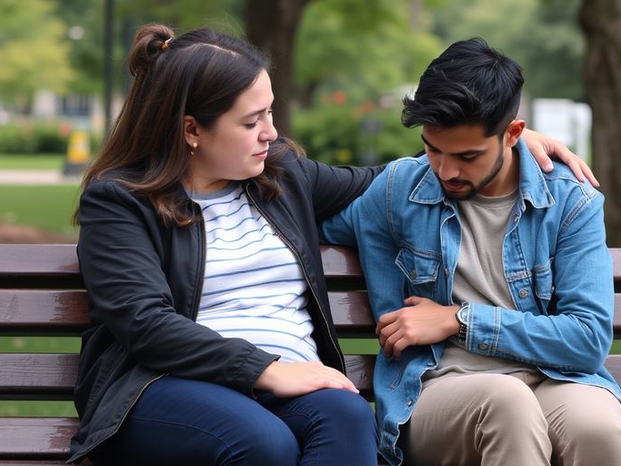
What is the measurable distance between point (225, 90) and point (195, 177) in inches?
11.3

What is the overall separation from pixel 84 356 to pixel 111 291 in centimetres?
28

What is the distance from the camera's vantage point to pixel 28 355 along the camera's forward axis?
352 cm

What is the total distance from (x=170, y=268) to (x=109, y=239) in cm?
18

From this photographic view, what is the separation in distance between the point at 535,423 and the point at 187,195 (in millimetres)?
1148

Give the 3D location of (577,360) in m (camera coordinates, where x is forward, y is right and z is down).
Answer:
(3.20, 0.70, 0.33)

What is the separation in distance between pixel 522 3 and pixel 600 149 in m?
56.1

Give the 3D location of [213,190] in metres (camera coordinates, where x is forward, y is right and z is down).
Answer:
(3.50, -0.27, -0.12)

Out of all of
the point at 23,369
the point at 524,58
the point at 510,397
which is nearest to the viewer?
the point at 510,397

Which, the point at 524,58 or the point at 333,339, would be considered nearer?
the point at 333,339

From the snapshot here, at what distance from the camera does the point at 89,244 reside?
3275mm

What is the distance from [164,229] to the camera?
331 cm

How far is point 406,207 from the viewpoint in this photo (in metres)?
3.42

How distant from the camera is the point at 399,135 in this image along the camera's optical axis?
62.8ft

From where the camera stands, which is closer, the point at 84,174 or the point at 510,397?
the point at 510,397

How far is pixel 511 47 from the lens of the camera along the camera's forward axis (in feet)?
176

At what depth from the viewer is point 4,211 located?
17177 millimetres

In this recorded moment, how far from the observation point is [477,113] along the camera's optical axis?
3.12 metres

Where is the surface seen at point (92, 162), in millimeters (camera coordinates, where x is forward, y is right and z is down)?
(3495, -612, -198)

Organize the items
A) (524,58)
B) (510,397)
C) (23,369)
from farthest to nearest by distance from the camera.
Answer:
(524,58)
(23,369)
(510,397)

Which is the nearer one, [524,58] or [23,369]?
[23,369]

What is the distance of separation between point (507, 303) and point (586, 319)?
238 mm

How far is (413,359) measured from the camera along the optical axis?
11.1 ft
